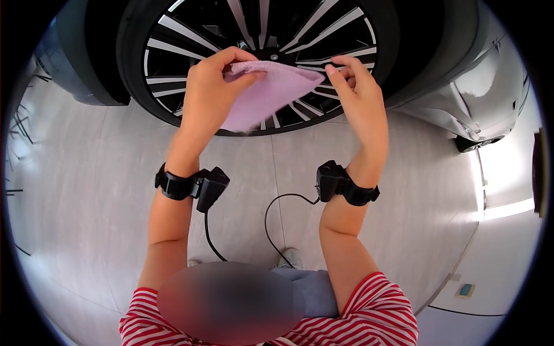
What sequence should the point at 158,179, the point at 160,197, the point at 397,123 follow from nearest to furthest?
the point at 158,179
the point at 160,197
the point at 397,123

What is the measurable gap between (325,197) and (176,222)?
0.24 m

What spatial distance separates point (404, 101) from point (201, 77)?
592 mm

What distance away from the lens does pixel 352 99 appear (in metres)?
0.18

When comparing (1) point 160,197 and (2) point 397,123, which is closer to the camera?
(1) point 160,197

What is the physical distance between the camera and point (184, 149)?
6.96 inches

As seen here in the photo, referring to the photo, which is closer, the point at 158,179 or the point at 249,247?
the point at 158,179

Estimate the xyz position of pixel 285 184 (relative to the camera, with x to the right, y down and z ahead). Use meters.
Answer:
(0.035, 0.041, 0.666)

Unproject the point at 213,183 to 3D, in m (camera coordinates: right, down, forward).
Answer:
(-0.079, 0.013, 0.216)

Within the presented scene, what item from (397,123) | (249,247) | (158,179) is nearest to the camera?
(158,179)

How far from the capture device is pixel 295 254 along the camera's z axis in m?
0.58

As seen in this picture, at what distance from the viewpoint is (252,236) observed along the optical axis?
590mm

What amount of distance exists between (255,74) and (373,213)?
0.86 m

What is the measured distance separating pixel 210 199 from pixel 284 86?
0.19 m

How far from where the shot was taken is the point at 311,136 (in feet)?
2.38

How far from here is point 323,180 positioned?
23.8 cm

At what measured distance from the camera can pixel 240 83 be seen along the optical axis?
0.18 meters

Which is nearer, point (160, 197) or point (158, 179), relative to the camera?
point (158, 179)

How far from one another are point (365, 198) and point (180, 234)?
29.4 cm

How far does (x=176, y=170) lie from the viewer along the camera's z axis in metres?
0.19

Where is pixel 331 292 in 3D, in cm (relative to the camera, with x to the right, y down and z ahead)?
(8.2, 17.8, 21.1)

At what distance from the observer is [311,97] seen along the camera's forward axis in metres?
0.50

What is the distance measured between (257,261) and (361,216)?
1.447ft
